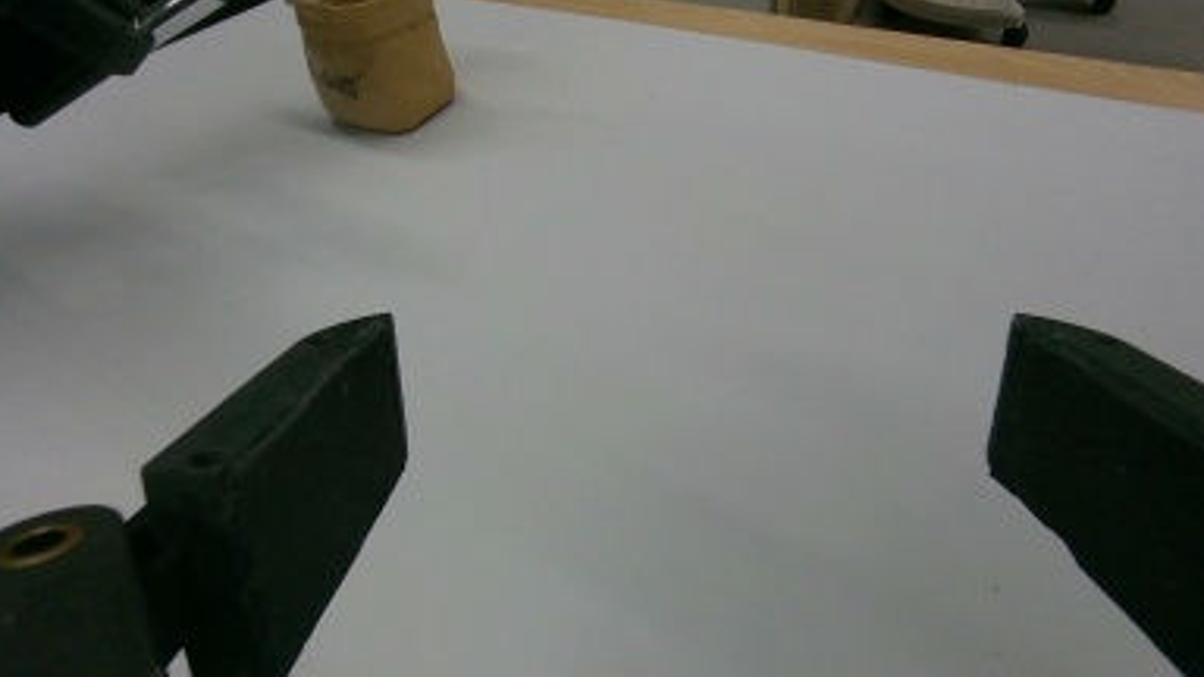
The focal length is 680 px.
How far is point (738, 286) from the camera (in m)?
0.284
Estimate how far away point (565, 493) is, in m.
0.220
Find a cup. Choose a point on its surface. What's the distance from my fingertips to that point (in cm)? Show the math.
Where the fingertips would meet: at (689, 339), depth ≈ 11.2 cm
Cup: at (377, 57), depth ≈ 37.5 cm
Ahead = object depth - fingertip depth = 37.5 - 11.2 = 26.3 cm
Right of the fingertips ≈ -15.1 cm
Down from the fingertips ≈ -14.0 cm
Distance = √(ahead² + right² + down²) = √(26.3² + (-15.1)² + (-14.0)²) = 33.4 cm
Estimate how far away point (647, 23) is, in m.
0.541
